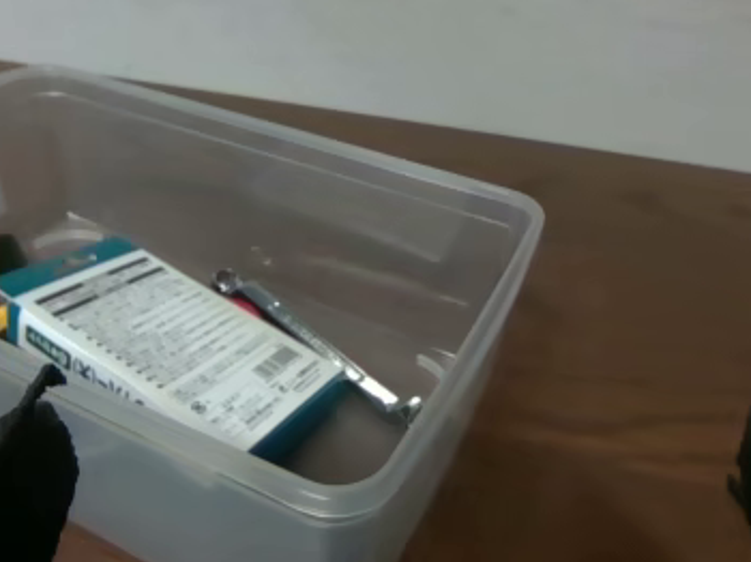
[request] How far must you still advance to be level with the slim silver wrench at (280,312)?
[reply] Approximately 0.240 metres
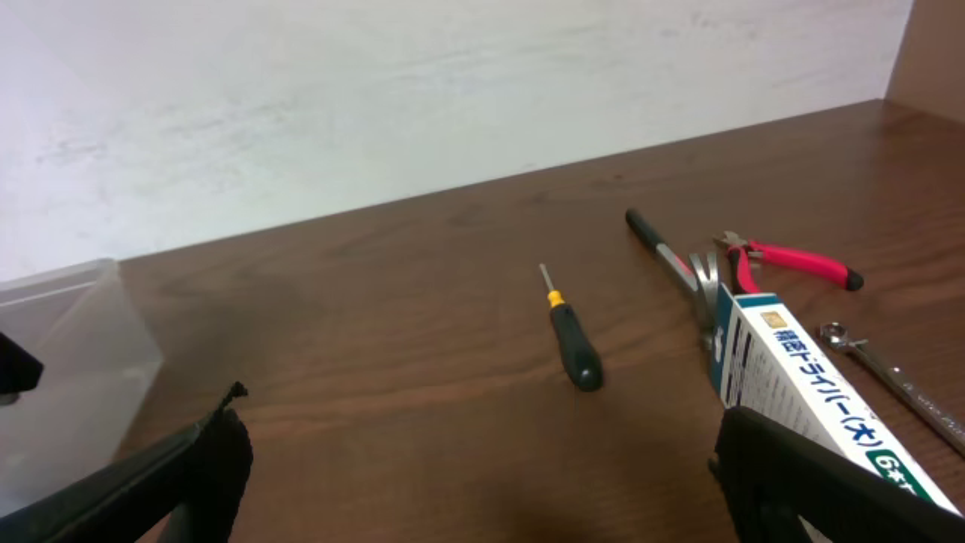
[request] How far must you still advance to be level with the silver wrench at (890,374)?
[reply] Approximately 0.153 metres
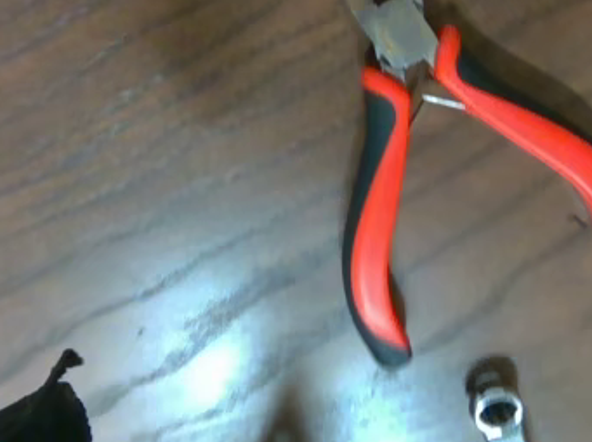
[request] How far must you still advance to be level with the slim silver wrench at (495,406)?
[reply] Approximately 0.063 metres
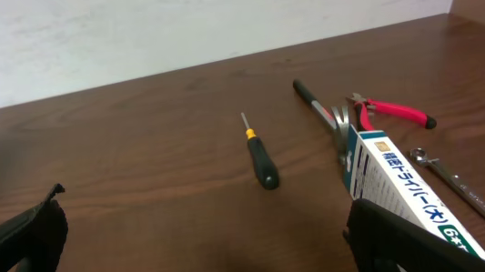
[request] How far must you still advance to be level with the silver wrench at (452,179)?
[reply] Approximately 0.154 metres
